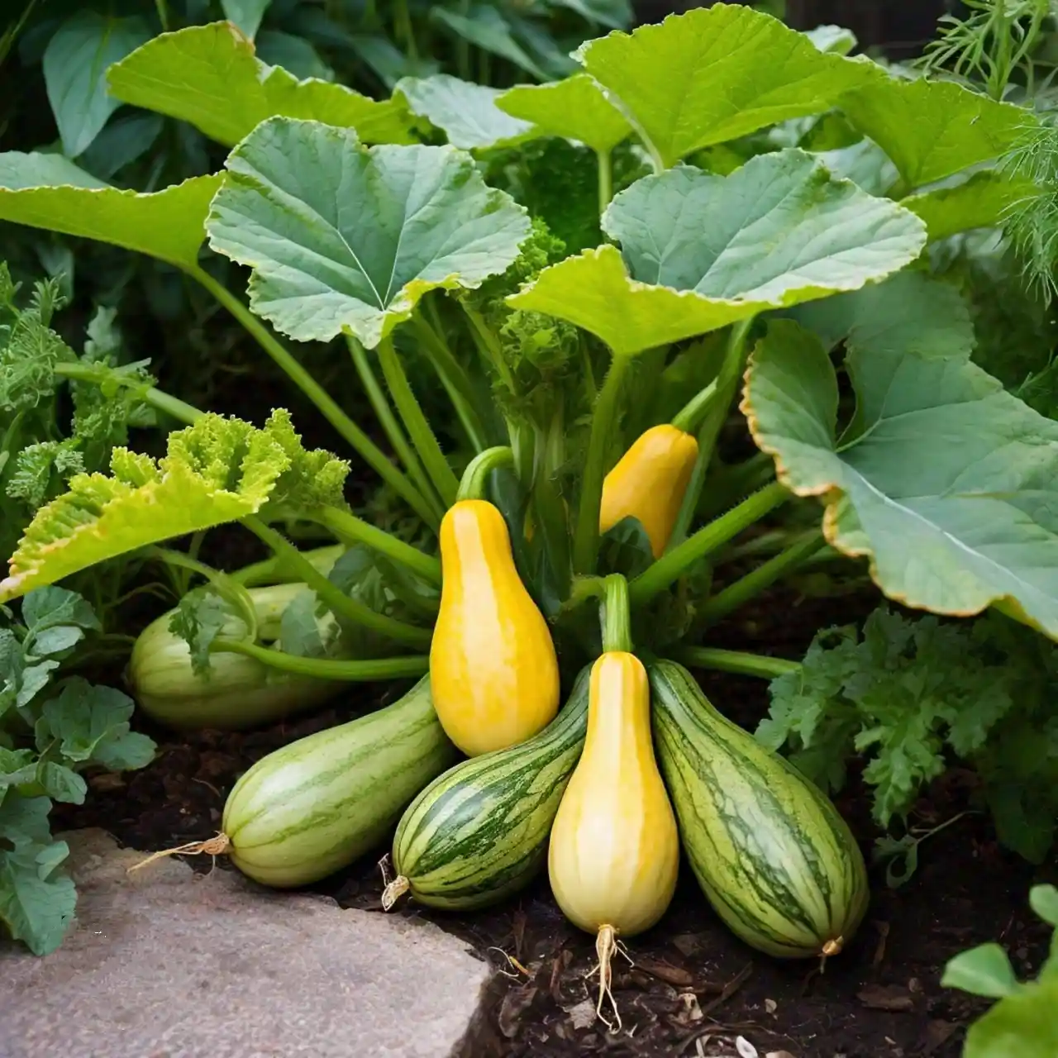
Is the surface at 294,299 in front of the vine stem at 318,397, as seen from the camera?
yes
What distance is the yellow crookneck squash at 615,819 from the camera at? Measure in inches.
It's about 35.4 in away.
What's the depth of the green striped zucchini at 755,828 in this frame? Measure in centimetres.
Somewhere near 89.9 cm.
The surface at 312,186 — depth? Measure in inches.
Looks like 38.8 in.
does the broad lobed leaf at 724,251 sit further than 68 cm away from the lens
yes
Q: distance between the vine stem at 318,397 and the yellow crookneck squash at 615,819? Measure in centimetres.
They're about 36.1 cm apart.
